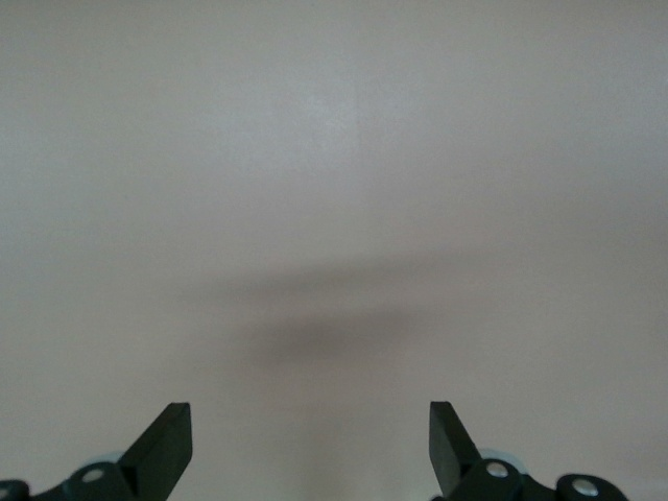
Estimate depth: pixel <290, 150>. A rough figure will do. Say it as you would aloud. fifty-three centimetres
What is the depth value of pixel <189, 201>? A rough figure will do. Say it as you would aloud. fifty-four centimetres
Find the distance between pixel <585, 221> and the camera. A rough figure will do. Say it as you would aloud. fifty-six centimetres
Compute the depth of pixel <585, 363> in camera coordinates. A rough figure will do. Say it as you would aloud. sixty centimetres
How far does pixel <565, 263> lie from the point of view of this shot? A rough figure will do. Say it as you would aloud. fifty-seven centimetres
Pixel <217, 209> is how far from the camera? A rough figure will do. Say it as you would aloud. fifty-four centimetres
